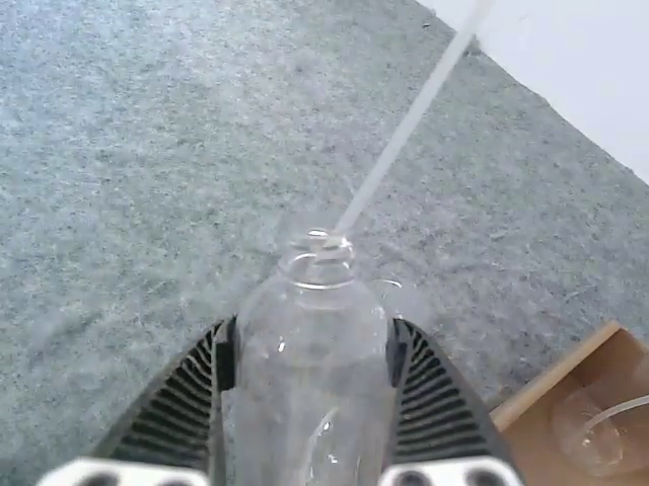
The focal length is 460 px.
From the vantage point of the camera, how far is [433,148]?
339 mm

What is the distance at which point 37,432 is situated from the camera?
19.7 centimetres

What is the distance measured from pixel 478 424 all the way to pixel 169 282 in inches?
7.65

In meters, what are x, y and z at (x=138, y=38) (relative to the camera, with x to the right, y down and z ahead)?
(-0.146, -0.154, 0.345)

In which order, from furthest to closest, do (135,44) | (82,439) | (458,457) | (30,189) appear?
(135,44), (30,189), (82,439), (458,457)

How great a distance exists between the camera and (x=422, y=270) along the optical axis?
277 millimetres

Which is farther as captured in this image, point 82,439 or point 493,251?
point 493,251

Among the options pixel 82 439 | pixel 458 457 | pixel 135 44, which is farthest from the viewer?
pixel 135 44

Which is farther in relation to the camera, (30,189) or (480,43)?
(480,43)

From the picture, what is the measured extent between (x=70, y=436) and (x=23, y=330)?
0.06 m

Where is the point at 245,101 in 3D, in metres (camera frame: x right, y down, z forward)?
(-0.063, -0.102, 0.328)

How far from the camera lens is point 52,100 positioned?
0.30 m

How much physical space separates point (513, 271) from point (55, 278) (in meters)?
0.26

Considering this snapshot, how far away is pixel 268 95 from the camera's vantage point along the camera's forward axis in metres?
0.34

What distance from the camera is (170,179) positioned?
280 millimetres

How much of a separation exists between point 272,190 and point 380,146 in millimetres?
91

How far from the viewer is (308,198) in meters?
0.29

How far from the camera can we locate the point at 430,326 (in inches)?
10.14

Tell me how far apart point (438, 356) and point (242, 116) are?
0.837 ft

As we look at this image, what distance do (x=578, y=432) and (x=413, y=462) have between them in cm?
20.5

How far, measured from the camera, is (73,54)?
1.062 feet

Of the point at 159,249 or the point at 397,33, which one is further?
the point at 397,33

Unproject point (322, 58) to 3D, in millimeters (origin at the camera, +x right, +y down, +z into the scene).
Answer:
(-9, -151, 373)
